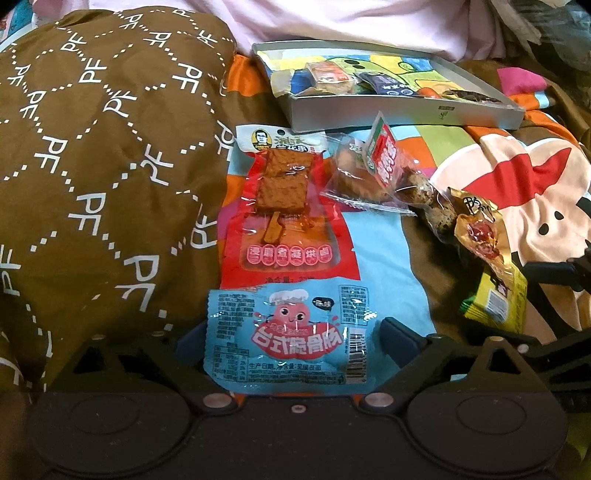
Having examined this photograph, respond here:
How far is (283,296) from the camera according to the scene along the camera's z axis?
144mm

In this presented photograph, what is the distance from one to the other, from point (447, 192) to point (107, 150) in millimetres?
277

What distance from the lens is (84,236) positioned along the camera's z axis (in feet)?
0.438

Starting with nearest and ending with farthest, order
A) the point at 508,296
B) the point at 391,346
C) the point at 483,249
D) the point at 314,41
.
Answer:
the point at 391,346, the point at 508,296, the point at 483,249, the point at 314,41

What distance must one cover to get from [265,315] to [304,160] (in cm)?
12.8

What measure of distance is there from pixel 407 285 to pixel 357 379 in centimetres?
7.7

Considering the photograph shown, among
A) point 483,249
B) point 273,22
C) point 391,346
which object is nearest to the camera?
point 391,346

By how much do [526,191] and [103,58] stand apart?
0.467 m

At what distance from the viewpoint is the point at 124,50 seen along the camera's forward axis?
173 millimetres

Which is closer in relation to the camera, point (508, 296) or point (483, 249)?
point (508, 296)

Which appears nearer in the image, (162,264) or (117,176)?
(162,264)

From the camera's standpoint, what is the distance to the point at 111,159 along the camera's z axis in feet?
0.506

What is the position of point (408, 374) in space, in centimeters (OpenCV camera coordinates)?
(3.1, 3.4, 6.9)

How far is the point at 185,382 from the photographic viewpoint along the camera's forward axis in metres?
0.064

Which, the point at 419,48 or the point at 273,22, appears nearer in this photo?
the point at 273,22

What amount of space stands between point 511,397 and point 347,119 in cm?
24.3

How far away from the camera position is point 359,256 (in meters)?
0.179

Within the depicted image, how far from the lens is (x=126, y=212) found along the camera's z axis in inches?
5.81

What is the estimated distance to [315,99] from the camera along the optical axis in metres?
0.203

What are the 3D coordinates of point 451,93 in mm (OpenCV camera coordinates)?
(212, -225, 293)

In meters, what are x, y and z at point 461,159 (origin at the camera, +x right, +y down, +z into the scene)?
(0.168, -0.098, 0.237)

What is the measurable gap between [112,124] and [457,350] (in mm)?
254

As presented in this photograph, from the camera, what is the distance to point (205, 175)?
0.203m
